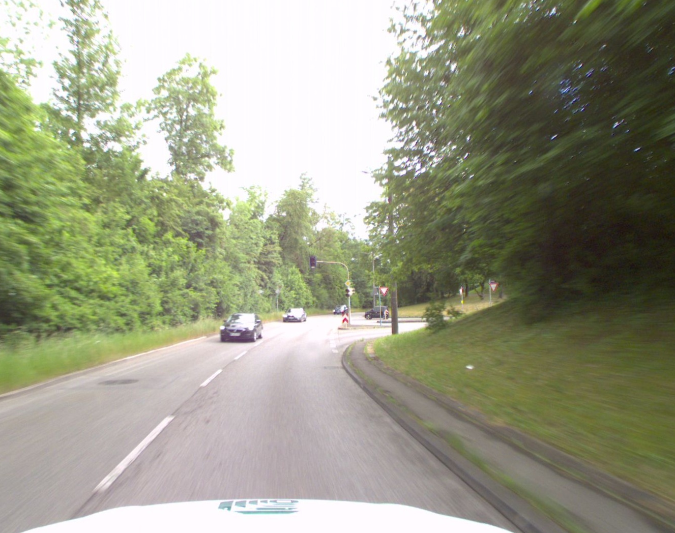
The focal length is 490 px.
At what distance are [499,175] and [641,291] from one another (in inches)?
145

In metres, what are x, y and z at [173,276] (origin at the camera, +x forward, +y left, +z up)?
(26.48, 9.26, -0.51)

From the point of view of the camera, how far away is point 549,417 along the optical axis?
6.02 meters

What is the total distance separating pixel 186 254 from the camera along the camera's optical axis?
92.6ft

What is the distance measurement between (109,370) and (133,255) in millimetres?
9969

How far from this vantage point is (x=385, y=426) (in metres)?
6.78

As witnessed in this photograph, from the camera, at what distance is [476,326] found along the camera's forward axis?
13.6 metres

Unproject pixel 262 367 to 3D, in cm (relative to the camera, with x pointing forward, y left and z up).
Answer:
(1369, 221, -283)

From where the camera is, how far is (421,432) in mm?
6092

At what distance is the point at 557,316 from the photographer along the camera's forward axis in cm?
1090

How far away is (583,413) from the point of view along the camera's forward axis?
5910mm

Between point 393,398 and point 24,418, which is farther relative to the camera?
point 393,398

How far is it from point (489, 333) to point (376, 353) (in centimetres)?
439

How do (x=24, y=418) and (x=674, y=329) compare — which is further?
(x=674, y=329)

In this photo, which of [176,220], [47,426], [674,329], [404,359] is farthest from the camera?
[176,220]

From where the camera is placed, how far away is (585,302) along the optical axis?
35.2ft

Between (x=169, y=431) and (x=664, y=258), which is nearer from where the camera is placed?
(x=169, y=431)

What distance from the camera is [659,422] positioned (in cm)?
520

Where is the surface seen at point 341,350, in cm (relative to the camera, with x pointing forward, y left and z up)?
(1996, -2, -334)

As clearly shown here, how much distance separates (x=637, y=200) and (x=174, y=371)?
10.8 metres

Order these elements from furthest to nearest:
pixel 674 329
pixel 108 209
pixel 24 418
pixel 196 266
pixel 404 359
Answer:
1. pixel 196 266
2. pixel 108 209
3. pixel 404 359
4. pixel 674 329
5. pixel 24 418

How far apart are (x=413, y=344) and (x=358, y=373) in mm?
3858

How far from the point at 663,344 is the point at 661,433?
8.62ft
